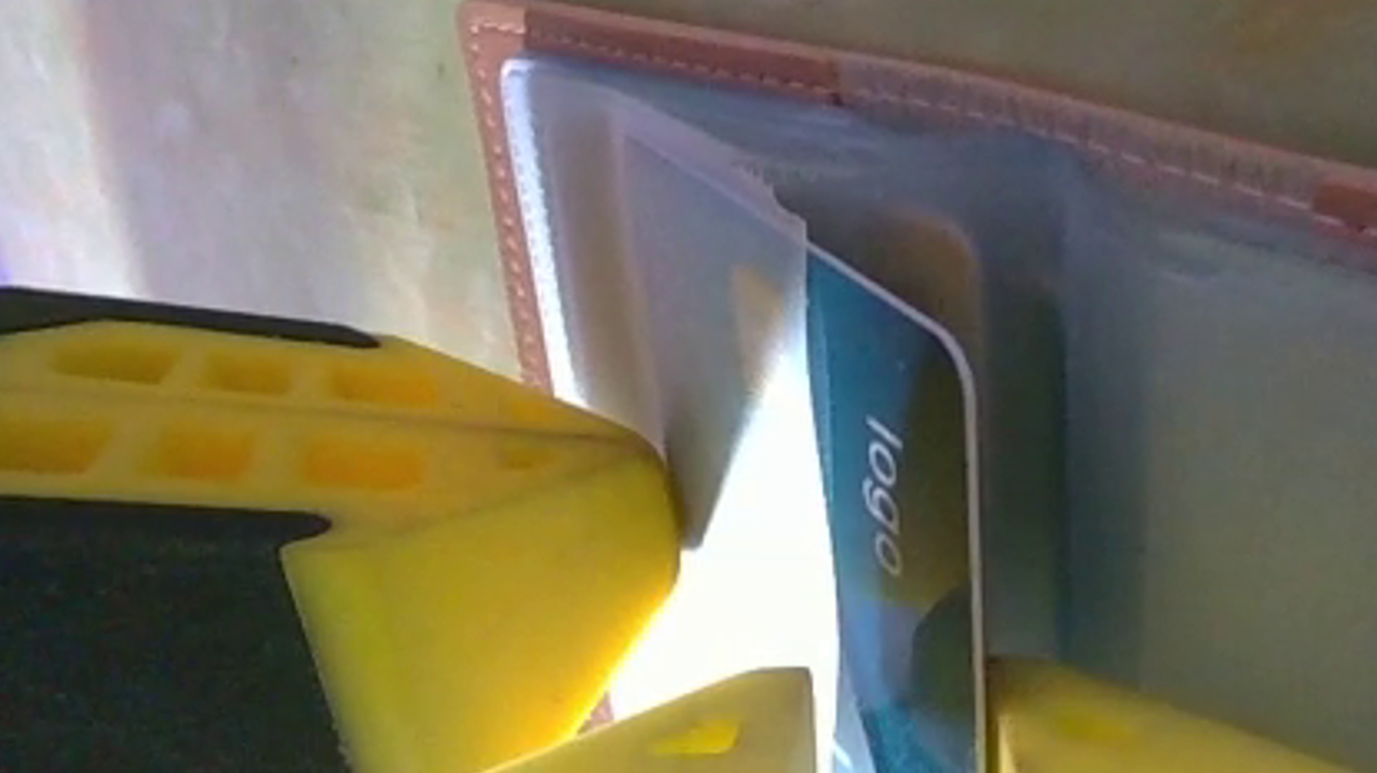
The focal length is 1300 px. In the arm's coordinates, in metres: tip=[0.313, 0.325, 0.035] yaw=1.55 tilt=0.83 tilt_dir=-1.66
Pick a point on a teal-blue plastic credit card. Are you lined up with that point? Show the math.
Teal-blue plastic credit card: pixel (897, 466)
Going straight down, the gripper lands at: (925, 703)
Offset right in the picture ≈ -0.003 m
Offset up in the picture ≈ 0.018 m
Picture right, in the arm's axes = (cos(yaw), sin(yaw)) = (cos(1.55), sin(1.55)) = (0.021, 1.000)
Picture up, in the arm's axes = (-sin(yaw), cos(yaw)) = (-1.000, 0.021)
Move = offset right × picture right + offset up × picture up = -0.003 × (0.021, 1.000) + 0.018 × (-1.000, 0.021) = (-0.018, -0.003) m
New position = tip + move = (0.313, 0.325) + (-0.018, -0.003) = (0.295, 0.322) m
Distance to move = √((-0.018)² + (-0.003)²) = 0.018 m
Lined up (within 0.02 m)? 0.018 < 0.02, so yes
